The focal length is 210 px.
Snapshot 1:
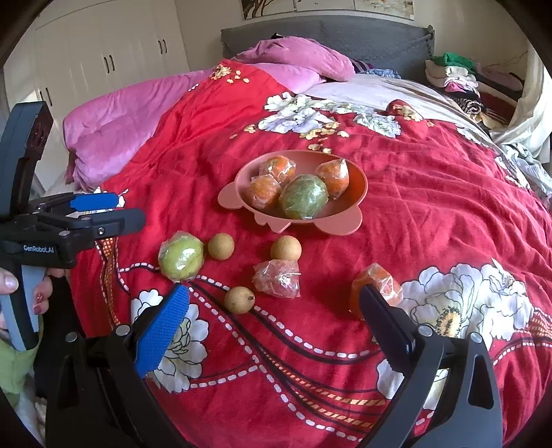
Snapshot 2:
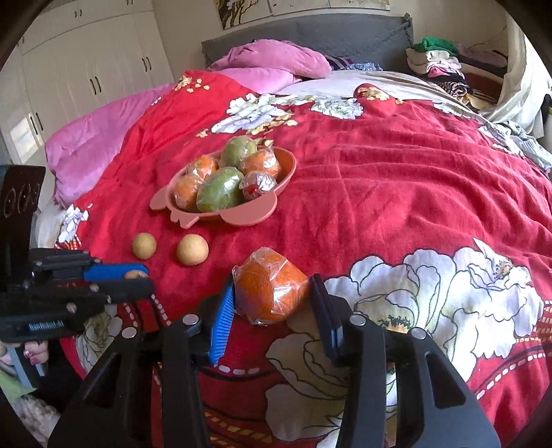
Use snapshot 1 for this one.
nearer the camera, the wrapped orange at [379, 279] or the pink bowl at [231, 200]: the wrapped orange
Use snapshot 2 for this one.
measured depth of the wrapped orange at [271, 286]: 9.5 cm
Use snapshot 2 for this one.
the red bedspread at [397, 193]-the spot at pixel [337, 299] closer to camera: the spot at pixel [337, 299]
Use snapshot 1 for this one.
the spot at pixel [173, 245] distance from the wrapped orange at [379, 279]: 17.0 cm
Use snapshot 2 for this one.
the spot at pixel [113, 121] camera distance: 38.6 cm
